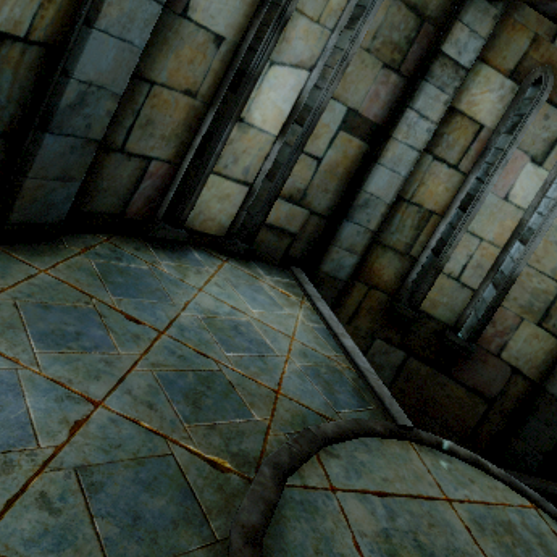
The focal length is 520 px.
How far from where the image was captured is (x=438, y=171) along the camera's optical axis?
6190 millimetres

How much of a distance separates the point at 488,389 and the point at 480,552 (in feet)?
12.6

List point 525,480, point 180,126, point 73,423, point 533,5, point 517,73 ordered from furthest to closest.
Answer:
point 525,480, point 517,73, point 533,5, point 180,126, point 73,423

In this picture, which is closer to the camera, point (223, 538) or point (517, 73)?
point (223, 538)

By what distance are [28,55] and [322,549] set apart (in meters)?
3.34

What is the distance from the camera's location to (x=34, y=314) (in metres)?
3.46

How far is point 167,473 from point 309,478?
35.2 inches

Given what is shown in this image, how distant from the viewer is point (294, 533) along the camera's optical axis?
2.88 meters

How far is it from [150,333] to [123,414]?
872 mm

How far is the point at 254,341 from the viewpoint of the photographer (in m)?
4.46

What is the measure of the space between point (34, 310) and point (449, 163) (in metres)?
4.79

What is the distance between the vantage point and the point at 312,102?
5.43 meters

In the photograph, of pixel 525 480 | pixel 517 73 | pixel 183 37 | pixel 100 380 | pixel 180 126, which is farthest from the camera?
pixel 525 480

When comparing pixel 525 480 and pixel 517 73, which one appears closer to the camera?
pixel 517 73

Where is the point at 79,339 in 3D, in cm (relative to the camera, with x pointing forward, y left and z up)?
(345, 120, -35)

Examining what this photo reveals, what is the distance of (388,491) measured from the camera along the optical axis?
3537 mm

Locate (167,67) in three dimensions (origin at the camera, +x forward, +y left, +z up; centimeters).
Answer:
(421, 91, 176)

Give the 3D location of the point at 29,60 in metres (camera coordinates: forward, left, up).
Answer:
(3.33, 1.56, 1.40)

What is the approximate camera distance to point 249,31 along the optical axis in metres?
4.48

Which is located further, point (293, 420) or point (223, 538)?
point (293, 420)

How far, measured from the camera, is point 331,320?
5.46 meters

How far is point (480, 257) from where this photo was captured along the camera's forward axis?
6.55 m

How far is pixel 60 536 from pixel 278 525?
1049 millimetres
